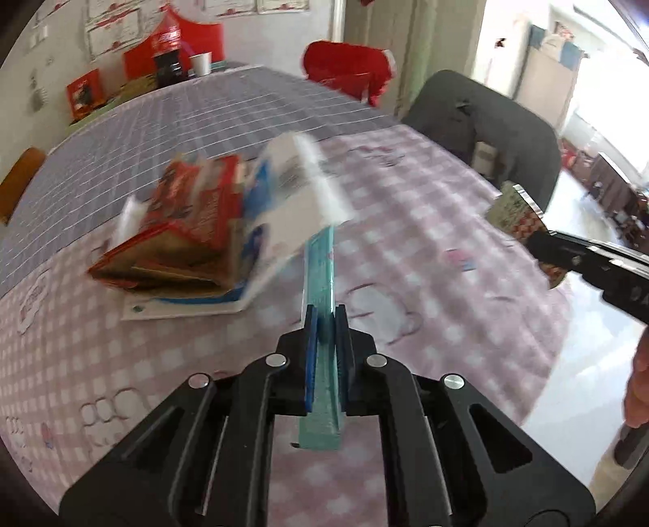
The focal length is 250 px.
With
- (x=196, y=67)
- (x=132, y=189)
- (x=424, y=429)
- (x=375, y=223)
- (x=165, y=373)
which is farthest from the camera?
(x=196, y=67)

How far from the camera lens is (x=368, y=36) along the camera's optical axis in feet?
5.147

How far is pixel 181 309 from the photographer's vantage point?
0.145 metres

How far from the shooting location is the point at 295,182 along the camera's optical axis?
0.133 m

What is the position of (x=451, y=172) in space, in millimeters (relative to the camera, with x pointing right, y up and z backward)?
(151, 93, -266)

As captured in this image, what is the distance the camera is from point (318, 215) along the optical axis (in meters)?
0.115

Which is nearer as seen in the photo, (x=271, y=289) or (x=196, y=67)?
(x=271, y=289)

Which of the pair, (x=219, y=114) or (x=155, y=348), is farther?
(x=219, y=114)

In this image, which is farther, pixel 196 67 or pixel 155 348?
pixel 196 67

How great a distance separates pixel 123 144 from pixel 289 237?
0.440 meters

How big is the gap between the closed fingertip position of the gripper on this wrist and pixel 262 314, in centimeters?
4.4

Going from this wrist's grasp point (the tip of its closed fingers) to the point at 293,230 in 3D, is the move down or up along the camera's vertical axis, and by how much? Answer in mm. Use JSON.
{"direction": "up", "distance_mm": 45}

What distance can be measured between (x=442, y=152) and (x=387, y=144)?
0.080 metres

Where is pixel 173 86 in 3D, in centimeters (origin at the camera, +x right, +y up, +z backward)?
(-47.1, 50.5, -54.4)

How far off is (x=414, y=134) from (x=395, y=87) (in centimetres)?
200.1

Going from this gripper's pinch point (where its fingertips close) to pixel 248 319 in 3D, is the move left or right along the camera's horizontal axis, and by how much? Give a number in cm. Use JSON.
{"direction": "left", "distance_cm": 4.8}

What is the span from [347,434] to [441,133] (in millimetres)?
798

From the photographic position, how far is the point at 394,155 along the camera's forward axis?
277mm

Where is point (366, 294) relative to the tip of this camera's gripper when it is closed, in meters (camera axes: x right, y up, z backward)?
(0.027, 0.006, -0.031)

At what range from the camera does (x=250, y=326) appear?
0.143 meters

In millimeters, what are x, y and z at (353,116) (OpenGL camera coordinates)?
(43, 208, -350)

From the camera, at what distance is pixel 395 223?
20.4 centimetres

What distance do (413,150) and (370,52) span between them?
0.705 m

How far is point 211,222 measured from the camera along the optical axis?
0.542ft

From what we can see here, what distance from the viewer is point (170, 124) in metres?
0.345

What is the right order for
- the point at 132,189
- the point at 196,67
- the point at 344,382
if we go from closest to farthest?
the point at 344,382, the point at 132,189, the point at 196,67

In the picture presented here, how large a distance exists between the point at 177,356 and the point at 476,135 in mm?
801
